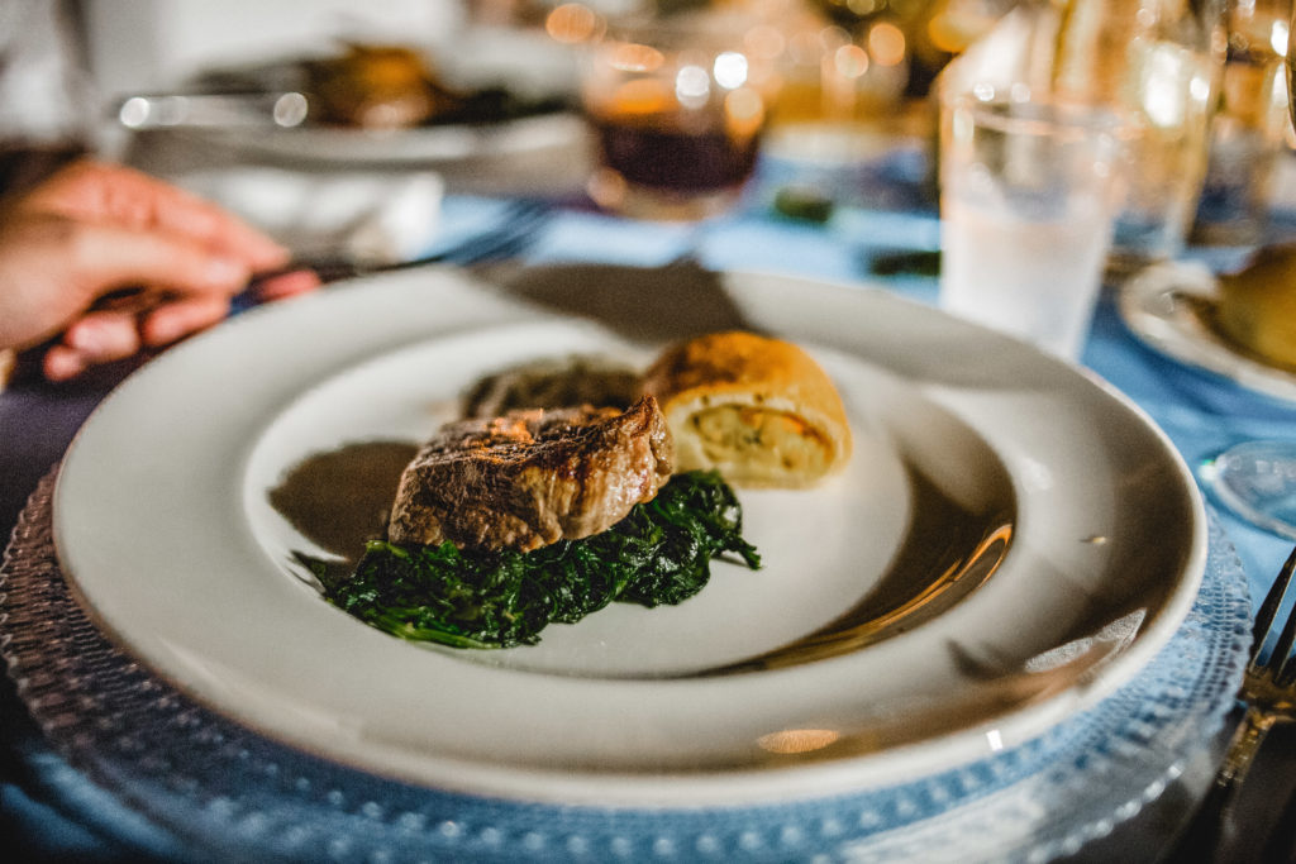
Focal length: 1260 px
- sensor-to-wilted greens distance: 30.7 cm
- est. length of the seared steak: 7.0 cm
- longest extent of the large white dinner plate at (x=646, y=666): 26.1 cm
- closer one (the water glass at (x=1028, y=213), the large white dinner plate at (x=646, y=666)): The large white dinner plate
- object width the water glass at (x=1028, y=213): 6.2 cm
